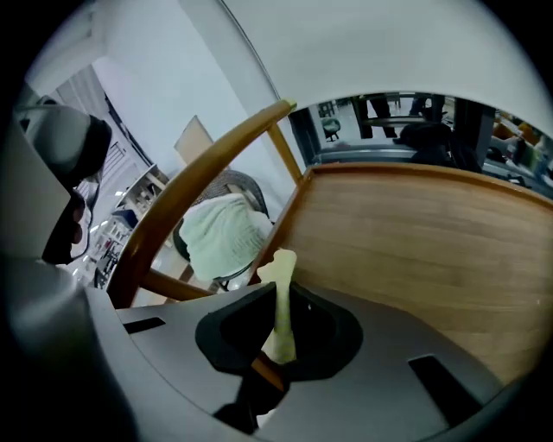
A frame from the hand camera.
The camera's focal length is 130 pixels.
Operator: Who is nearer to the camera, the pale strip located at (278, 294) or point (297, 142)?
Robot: The pale strip located at (278, 294) is closer.
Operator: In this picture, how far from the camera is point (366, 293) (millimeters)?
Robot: Roughly 99 millimeters.
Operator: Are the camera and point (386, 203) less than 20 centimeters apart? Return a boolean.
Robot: True
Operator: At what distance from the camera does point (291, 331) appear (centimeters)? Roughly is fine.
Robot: 9 centimeters from the camera.
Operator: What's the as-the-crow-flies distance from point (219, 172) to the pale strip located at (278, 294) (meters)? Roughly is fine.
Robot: About 0.12 meters.
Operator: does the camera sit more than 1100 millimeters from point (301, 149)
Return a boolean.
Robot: False
